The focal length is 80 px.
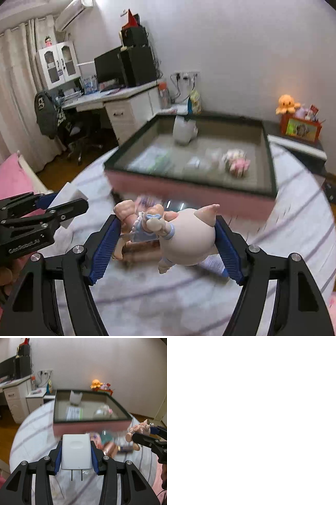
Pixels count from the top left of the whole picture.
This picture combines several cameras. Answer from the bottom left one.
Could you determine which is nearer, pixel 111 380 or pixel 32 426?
pixel 32 426

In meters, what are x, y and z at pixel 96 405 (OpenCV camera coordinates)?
(0.068, -0.080, 0.392)

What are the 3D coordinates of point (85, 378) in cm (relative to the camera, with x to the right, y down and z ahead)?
(5.2, -75.4, 124.8)

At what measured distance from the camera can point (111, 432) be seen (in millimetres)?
265

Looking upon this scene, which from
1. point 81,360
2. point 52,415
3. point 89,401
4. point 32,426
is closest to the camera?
point 32,426

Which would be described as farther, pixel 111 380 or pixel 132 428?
pixel 111 380

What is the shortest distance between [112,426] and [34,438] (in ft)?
0.805

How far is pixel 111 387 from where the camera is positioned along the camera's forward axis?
140.3cm

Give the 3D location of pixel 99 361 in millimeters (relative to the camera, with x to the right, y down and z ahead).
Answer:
(295, -1021, 1060)

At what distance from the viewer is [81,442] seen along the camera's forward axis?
102 millimetres

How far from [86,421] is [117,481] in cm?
17.9

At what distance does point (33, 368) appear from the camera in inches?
37.15

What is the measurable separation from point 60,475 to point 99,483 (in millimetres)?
88

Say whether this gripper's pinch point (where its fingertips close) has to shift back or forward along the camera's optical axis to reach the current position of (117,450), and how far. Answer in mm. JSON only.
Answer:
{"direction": "forward", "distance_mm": 43}

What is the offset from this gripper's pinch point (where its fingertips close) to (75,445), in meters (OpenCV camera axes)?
(0.004, -0.006, -0.030)

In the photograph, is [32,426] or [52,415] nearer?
[32,426]

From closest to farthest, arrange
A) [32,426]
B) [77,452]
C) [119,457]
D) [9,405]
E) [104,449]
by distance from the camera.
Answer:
[77,452], [104,449], [119,457], [32,426], [9,405]

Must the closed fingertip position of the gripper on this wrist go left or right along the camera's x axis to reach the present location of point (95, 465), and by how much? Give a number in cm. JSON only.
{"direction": "right", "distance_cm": 2.7}

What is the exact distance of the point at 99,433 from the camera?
241mm

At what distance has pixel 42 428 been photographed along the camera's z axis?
22.3cm

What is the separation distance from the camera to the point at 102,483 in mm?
136

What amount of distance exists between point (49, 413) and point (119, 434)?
10.87 inches

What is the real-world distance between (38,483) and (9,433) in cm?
140.6

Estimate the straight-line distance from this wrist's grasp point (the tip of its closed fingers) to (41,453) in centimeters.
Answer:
10.4

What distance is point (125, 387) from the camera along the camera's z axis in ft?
4.620

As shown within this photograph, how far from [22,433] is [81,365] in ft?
4.377

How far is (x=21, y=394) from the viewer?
0.804 m
